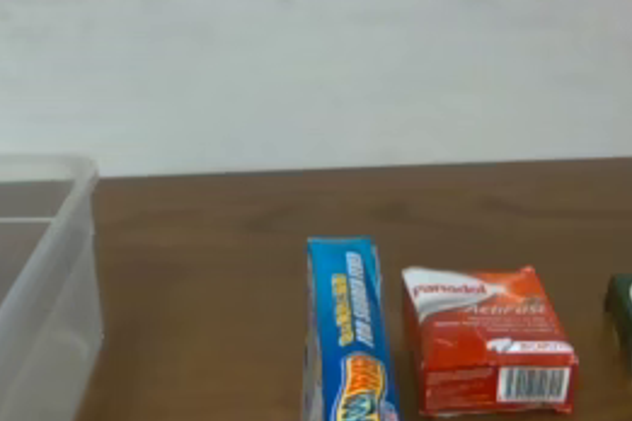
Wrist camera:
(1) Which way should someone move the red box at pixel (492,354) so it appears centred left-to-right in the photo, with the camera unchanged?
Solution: Left.
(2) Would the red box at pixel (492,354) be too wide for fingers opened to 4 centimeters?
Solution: Yes.
